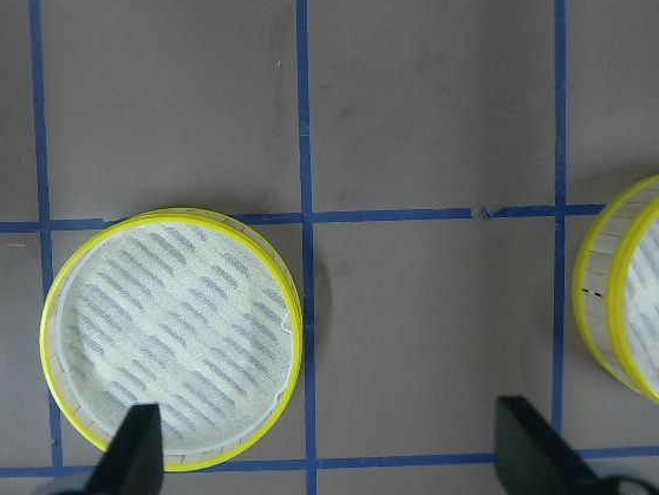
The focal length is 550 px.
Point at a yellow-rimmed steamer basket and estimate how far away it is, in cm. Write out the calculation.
Pixel: (171, 337)
Edges: (48, 296), (298, 375)
Span in the image = √((298 − 48)² + (375 − 296)²) = 262 px
Actual span ≈ 22.0 cm
Depth = focal length × actual span ÷ span in the image = 550 × 22.0 ÷ 262 = 46.2 cm
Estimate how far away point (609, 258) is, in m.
0.475
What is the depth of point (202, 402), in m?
0.497
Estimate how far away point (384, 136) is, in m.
0.508
